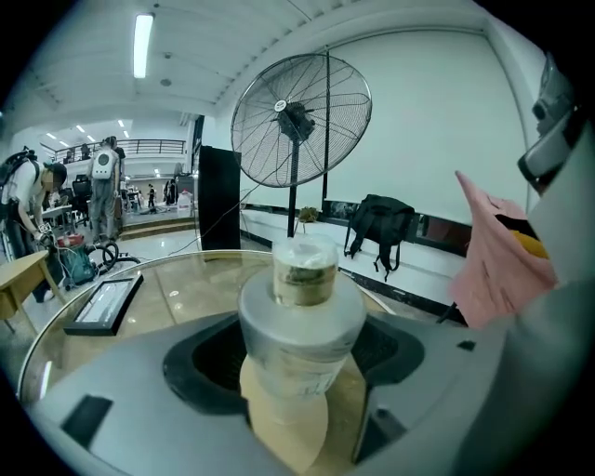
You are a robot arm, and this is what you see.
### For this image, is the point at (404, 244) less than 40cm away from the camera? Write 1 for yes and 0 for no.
0

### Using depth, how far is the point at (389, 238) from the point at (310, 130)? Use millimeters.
~817mm

